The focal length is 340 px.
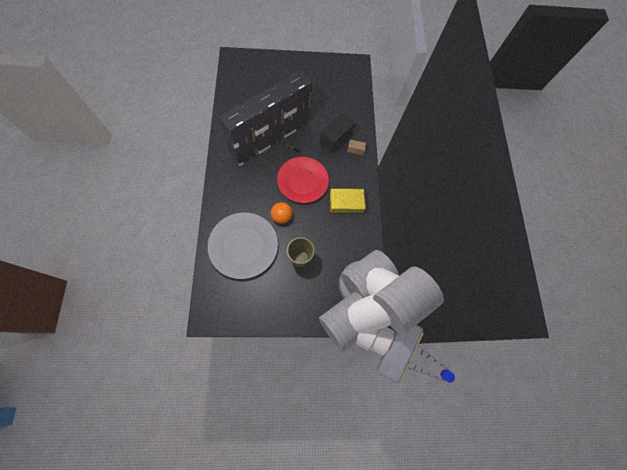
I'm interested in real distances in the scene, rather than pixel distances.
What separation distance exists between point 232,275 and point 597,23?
2.55m

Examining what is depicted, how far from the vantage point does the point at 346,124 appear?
1.09 meters

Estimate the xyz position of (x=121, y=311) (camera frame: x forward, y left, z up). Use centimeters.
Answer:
(181.2, 103.1, -41.1)

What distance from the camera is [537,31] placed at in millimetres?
2029

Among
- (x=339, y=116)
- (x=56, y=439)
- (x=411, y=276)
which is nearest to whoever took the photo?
(x=411, y=276)

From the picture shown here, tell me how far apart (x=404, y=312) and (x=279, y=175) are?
59.2 centimetres

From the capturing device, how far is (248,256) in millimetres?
986

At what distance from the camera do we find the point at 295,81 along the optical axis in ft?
3.19

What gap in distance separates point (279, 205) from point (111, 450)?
1.54m

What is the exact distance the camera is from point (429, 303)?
69.8cm

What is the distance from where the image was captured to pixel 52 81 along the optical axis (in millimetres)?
1630

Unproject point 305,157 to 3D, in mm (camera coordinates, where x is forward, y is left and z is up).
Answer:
(1088, 27, 250)

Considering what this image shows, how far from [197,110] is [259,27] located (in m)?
0.85

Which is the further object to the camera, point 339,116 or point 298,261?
point 339,116

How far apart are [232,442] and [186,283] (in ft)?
2.75

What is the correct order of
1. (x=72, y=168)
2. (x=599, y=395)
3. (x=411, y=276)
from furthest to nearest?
(x=72, y=168) → (x=599, y=395) → (x=411, y=276)

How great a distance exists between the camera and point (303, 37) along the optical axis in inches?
98.97

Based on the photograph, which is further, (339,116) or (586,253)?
(586,253)

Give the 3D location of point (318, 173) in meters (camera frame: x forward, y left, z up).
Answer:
(1.083, -0.016, 0.198)

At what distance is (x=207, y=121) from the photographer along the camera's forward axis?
2.23m

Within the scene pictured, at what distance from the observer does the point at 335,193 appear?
1030 millimetres

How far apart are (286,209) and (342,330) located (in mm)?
387

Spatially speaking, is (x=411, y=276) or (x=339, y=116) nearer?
(x=411, y=276)
